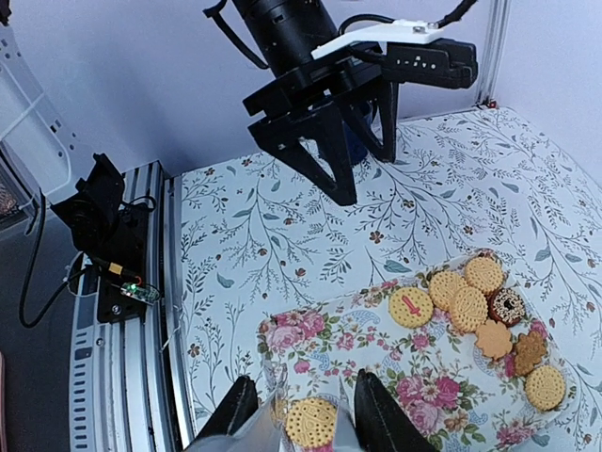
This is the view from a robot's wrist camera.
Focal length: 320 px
If a tag for the gripper must sit beside it facing away from the round golden cookie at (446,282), should it go on the gripper's left or right side? Return JSON.
Answer:
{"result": "left"}
If a wipe transition reveals the image starting from the left edge, is the gripper revealed before or after the round golden cookie? Return JSON.
Answer:
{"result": "before"}
